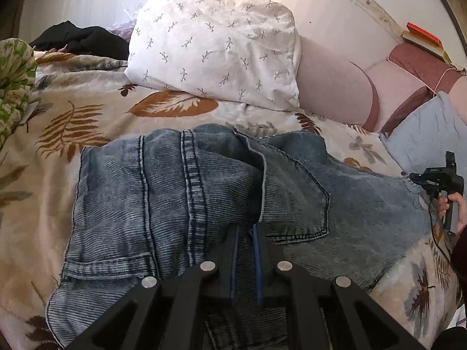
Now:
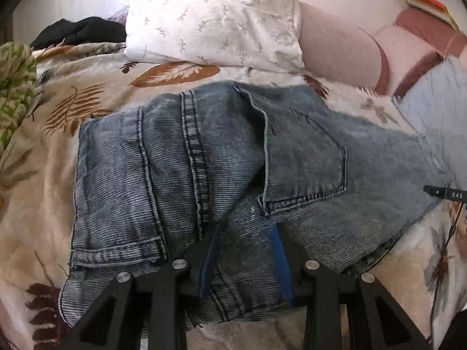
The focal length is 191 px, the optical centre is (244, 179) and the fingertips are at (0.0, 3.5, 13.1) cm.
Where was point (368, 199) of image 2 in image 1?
[349, 242]
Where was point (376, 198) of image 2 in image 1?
[357, 241]
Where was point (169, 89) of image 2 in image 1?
[168, 122]
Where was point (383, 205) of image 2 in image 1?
[363, 247]
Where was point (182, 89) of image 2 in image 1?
[180, 124]
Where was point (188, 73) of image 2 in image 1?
[187, 106]
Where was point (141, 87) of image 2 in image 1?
[140, 117]
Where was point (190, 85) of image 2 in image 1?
[189, 120]
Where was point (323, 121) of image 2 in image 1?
[312, 167]
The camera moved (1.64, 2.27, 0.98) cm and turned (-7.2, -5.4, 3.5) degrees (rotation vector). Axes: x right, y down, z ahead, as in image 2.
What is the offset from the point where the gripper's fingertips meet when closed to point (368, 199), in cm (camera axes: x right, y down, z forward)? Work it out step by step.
Same point in image 1: (349, 242)
Lens distortion: too large to triangulate
Depth by eye ~ 16.9 cm
Right of the camera ~ 13.0 cm
Down from the camera ~ 2.2 cm
From the fingertips = (right, down, depth) - fingertips = (13.0, 2.2, 16.9) - (0.0, 3.5, 13.1) = (13.0, -1.3, 3.8) cm
Between the fingers? no
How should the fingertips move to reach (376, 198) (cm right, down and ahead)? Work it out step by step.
Same point in image 1: (357, 241)
Lens distortion: too large to triangulate
Depth by eye ~ 17.4 cm
Right of the camera ~ 14.7 cm
Down from the camera ~ 2.2 cm
From the fingertips = (right, down, depth) - fingertips = (14.7, 2.2, 17.4) - (0.0, 3.5, 13.1) = (14.7, -1.3, 4.3) cm
Between the fingers? no
